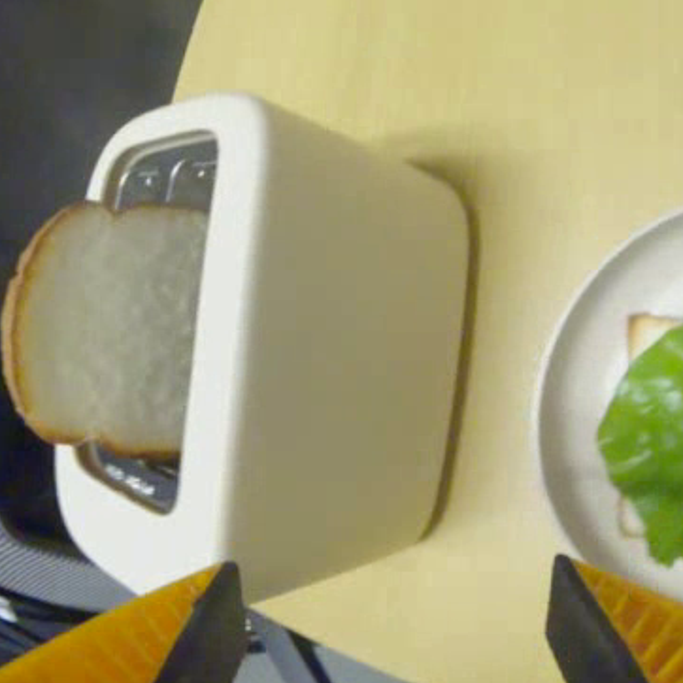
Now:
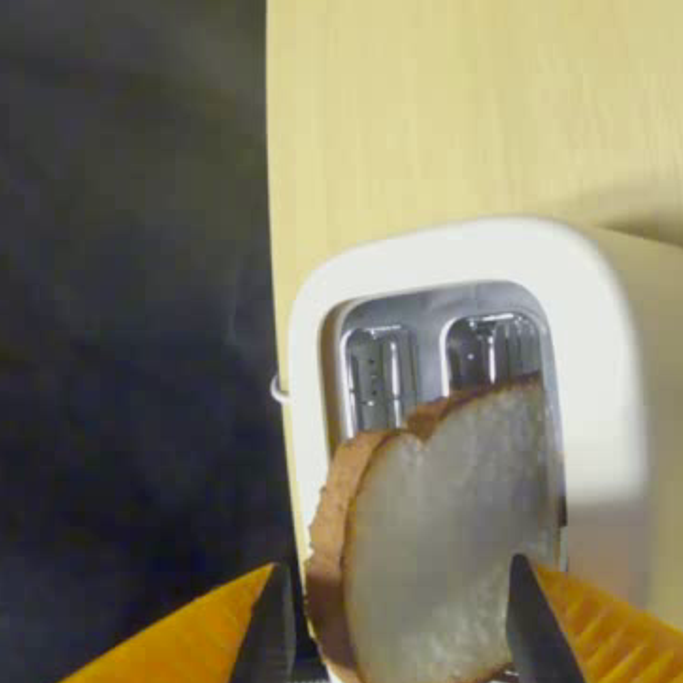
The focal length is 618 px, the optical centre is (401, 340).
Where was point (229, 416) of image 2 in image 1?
hidden
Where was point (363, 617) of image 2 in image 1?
[17, 319]
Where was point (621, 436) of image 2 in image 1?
[241, 259]
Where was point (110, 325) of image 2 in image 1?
[12, 214]
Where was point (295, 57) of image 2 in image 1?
[220, 5]
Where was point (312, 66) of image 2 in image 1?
[229, 15]
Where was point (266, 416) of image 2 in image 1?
hidden
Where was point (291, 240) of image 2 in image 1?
hidden
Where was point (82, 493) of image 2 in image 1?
out of view
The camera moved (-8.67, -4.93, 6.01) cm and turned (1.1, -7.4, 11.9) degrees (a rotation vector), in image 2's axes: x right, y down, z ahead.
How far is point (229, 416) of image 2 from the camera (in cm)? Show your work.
Match in image 1: hidden, so can't triangulate
Estimated depth: about 70.6 cm
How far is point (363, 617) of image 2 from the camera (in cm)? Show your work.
Match in image 1: (17, 319)
Lens distortion: too large to triangulate
Estimated depth: about 11.9 cm
